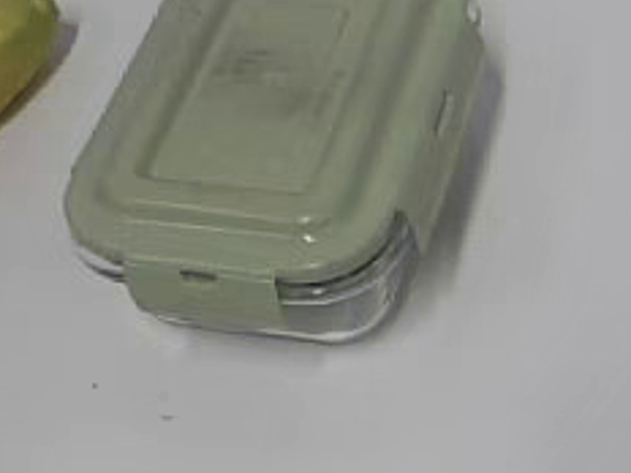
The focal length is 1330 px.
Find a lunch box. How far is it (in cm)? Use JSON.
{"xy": [276, 137], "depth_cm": 39.5}
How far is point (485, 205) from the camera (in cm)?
45.7
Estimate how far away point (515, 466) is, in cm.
39.6
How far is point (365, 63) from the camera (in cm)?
41.0
